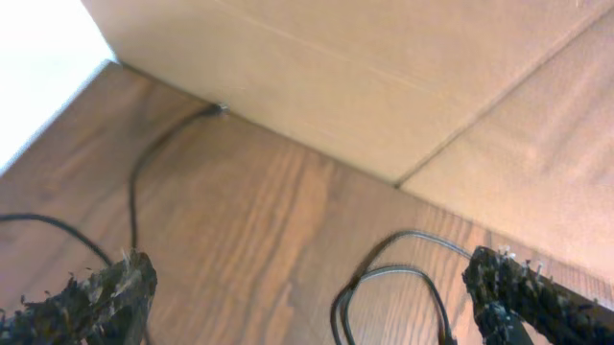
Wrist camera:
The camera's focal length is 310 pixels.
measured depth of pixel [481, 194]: 33 cm.
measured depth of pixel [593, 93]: 19 cm.
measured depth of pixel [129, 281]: 8 cm.
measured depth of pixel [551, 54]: 18 cm.
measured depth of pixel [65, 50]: 35 cm.
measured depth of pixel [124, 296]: 8 cm.
